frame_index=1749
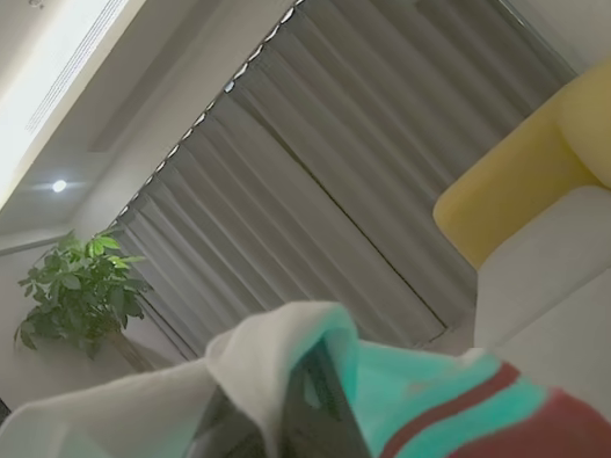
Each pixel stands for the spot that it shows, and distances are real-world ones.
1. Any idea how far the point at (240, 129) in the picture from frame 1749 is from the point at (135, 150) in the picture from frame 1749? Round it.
About 78 cm apart.
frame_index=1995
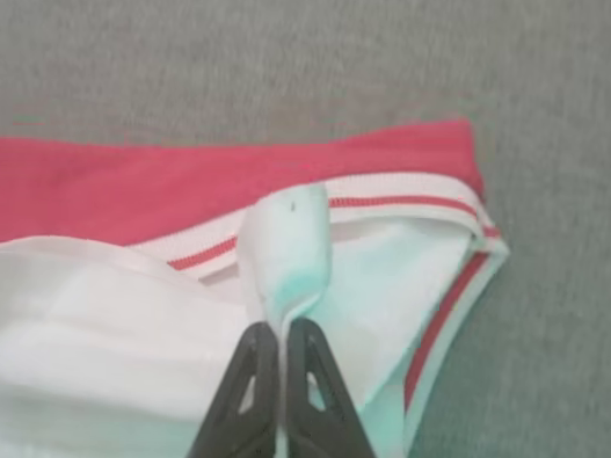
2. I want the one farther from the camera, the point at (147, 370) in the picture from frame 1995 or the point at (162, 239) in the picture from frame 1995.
The point at (162, 239) in the picture from frame 1995 is more distant.
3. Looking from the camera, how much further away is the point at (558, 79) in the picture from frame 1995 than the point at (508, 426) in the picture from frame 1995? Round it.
It's 4 cm farther away.
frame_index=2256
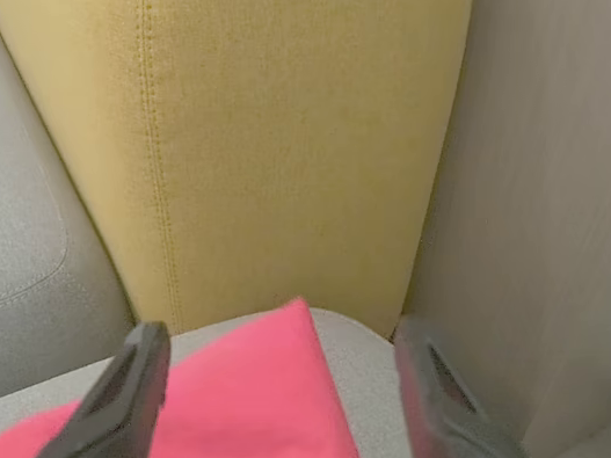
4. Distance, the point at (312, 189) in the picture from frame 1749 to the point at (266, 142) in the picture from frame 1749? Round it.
I'd say 43 cm.
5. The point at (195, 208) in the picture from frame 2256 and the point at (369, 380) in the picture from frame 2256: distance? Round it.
19 cm or so.
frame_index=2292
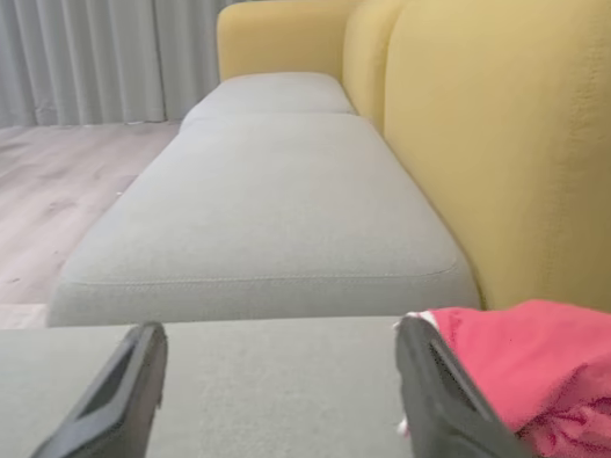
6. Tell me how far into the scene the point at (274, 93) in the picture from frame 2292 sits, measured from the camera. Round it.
I'd estimate 214 cm.
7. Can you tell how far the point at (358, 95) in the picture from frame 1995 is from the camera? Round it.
Around 19 cm.
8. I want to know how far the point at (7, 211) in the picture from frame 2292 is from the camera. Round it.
It's roughly 213 cm from the lens.
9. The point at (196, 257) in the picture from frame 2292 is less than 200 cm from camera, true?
Yes.
